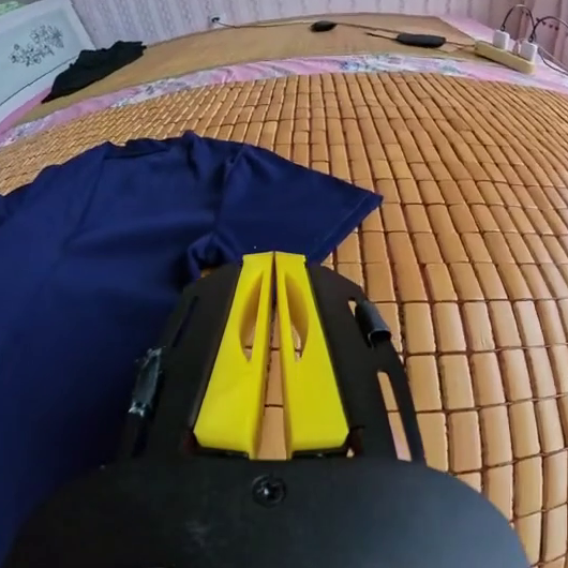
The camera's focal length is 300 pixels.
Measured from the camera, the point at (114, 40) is 131 centimeters away.
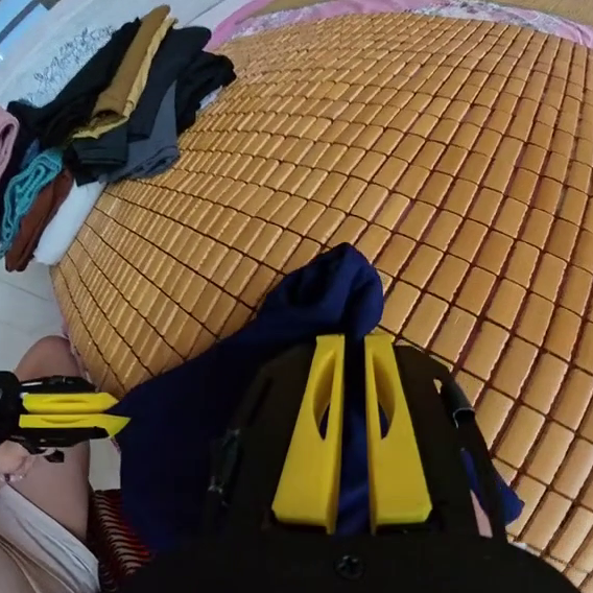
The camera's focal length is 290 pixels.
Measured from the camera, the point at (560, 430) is 13 centimeters away.
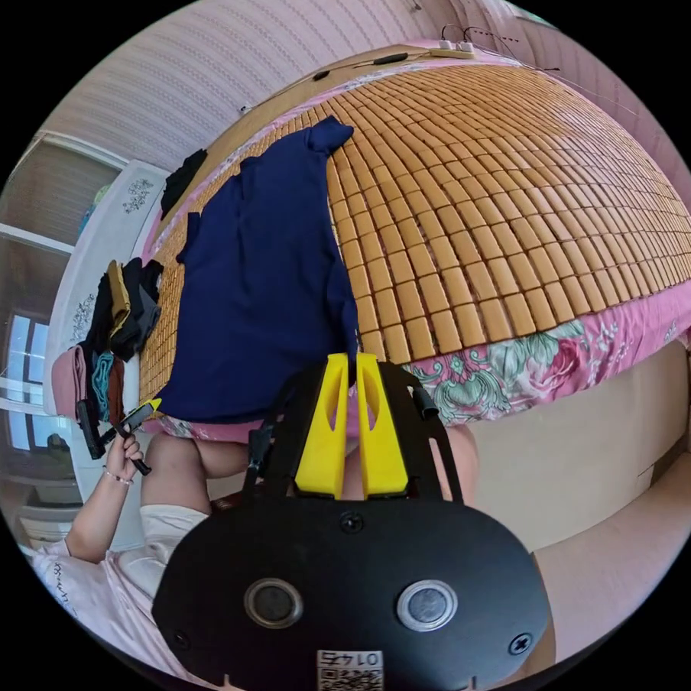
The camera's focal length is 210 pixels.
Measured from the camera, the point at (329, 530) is 4 centimeters away.
